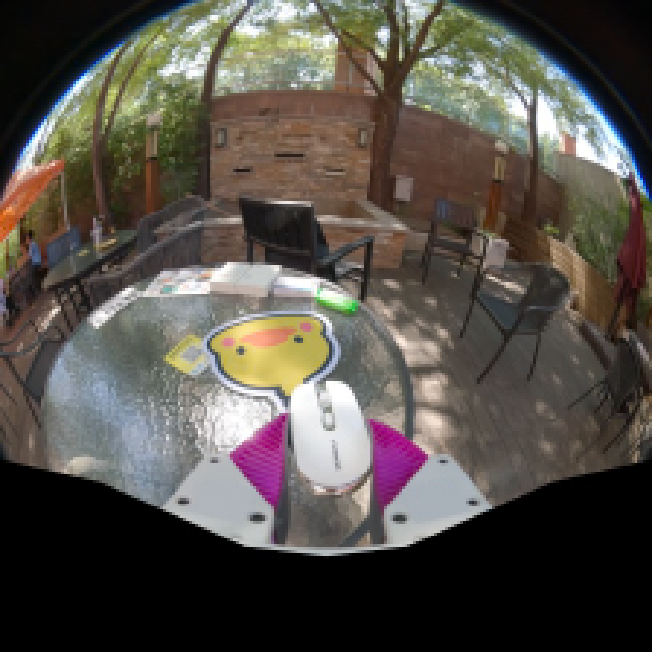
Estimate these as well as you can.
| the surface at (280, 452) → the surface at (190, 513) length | 0.05 meters |
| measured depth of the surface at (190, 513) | 0.06 meters |
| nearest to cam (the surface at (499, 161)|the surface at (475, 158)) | the surface at (499, 161) |
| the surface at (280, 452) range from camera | 0.11 meters |
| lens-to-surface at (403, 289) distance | 2.23 meters |
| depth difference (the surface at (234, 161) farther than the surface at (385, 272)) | 0.71 meters |
